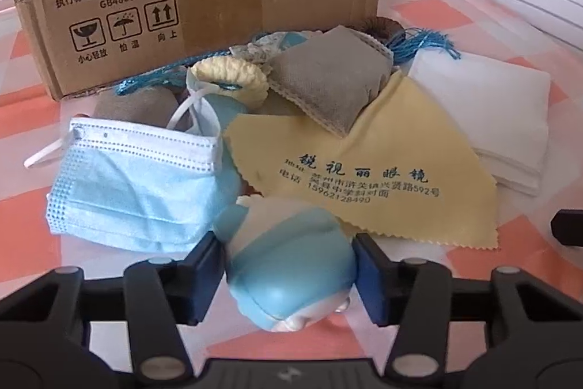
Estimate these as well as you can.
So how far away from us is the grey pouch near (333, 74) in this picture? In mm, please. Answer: Looks like 242 mm.
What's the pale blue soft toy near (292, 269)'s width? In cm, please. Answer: I'd estimate 3.7 cm.
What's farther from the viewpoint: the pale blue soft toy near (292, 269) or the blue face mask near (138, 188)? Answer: Probably the blue face mask.
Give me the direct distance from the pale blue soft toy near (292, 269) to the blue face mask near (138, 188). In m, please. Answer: Somewhere around 0.085 m.
